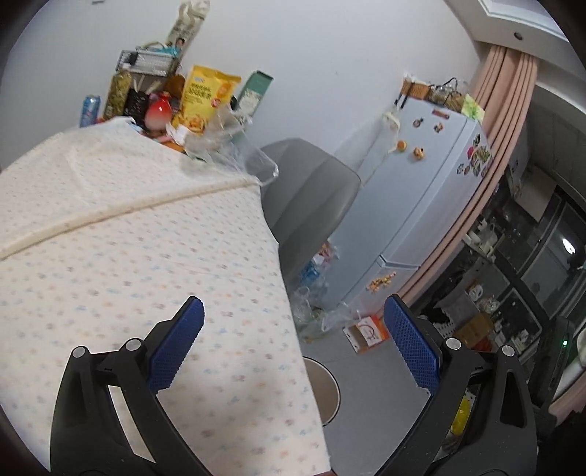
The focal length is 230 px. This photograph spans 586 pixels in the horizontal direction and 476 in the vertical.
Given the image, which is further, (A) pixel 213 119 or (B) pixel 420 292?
(B) pixel 420 292

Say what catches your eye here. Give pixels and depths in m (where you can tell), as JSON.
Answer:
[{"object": "fridge", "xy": [421, 190], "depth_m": 0.932}, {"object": "wire basket", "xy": [147, 64]}, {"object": "crumpled clear plastic bag", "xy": [220, 143]}]

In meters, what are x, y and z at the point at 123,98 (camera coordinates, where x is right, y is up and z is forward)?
(-0.634, 0.507, 0.541)

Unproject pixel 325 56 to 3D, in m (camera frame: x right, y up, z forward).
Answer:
(0.162, 0.891, 0.860)

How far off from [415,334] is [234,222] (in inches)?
16.41

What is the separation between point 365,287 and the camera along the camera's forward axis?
3.787ft

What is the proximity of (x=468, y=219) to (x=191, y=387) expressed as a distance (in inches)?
58.21

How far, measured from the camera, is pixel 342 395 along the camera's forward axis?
0.954 meters

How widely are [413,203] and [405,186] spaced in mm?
98

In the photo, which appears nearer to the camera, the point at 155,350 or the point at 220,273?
the point at 155,350

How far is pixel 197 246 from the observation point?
343 millimetres

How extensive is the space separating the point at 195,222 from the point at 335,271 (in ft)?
3.551

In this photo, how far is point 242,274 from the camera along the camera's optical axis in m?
0.341

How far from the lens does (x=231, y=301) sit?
0.291m

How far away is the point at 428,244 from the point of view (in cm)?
114.1

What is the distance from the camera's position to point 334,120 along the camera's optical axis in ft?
3.608

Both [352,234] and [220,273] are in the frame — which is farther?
[352,234]

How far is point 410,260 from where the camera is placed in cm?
116.1
